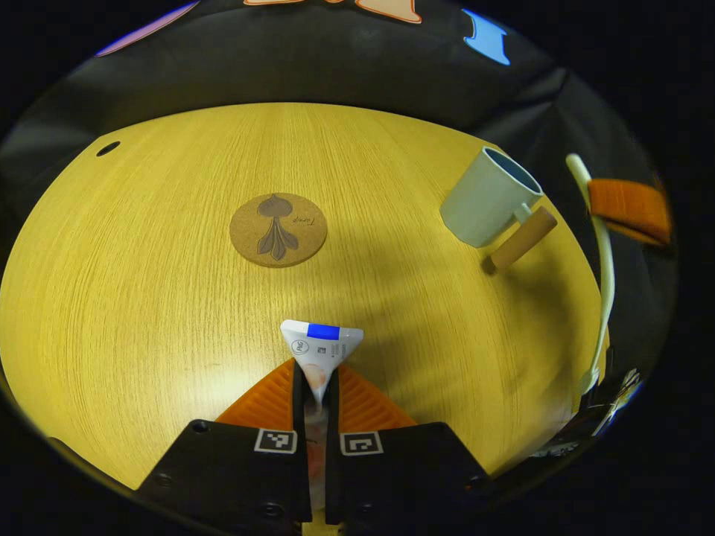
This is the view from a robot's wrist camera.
Depth reading at the pale blue cup at (485, 200), in centimetres? Return JSON.
=> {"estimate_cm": 19}
What's the spatial distance between the wooden table at (141, 282) and the round cork coaster at (278, 229), in centimetres? Return JSON.
=> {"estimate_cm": 13}
what depth is the round cork coaster at (278, 229) at
(Unit: centimetres) Return JSON.
=> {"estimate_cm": 19}
Distance of the surface at (246, 323) from the lens, in centimetres? Return JSON.
=> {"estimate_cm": 15}
Quick one: the wooden table at (141, 282) nearer the lens than the surface at (212, 429)? Return JSON.
=> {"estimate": false}
What's the camera depth reading for the surface at (370, 335), in centimetres? Return JSON.
=> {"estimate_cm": 16}
Say which is nearer to the lens: the white toothpaste tube at (321, 347) or the surface at (288, 434). Return JSON.
=> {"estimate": "surface at (288, 434)"}
How far does the camera sit from the surface at (439, 363), in centimetres? Return JSON.
=> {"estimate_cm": 16}
